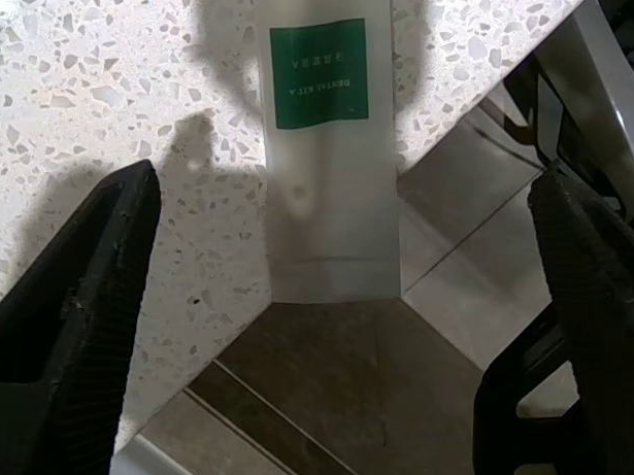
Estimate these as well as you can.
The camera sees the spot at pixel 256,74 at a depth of 7.7 inches.
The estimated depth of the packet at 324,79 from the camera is 7.4 inches.
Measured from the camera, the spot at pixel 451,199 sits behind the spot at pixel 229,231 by 34.2 inches.
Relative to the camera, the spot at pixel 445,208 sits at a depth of 42.9 inches.
